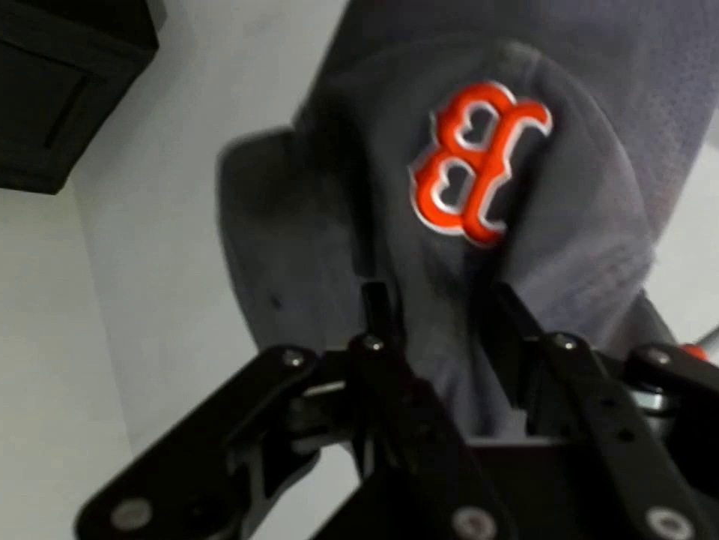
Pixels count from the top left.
Q1. i need the depth for the spot at (214, 376)
A1. around 107.3 centimeters

Q2. Is the spot at (338, 430) less than 6 centimeters out from the lens?
A2. no

Q3. Estimate, in the real 3D scene, the distance from the spot at (12, 421) to the spot at (214, 376).
A3. around 44.5 centimeters

Q4. quick check: the spot at (53, 250) or the spot at (12, 421) closer to cam?
A4. the spot at (12, 421)

Q5. So how far away from us is the spot at (105, 447) in this picture?
A5. around 120.9 centimeters

Q6. is the camera less than 60 centimeters away from the spot at (52, 358)
A6. no

Q7. Can you tell how far the spot at (13, 133) is from the camera?
A7. around 108.8 centimeters

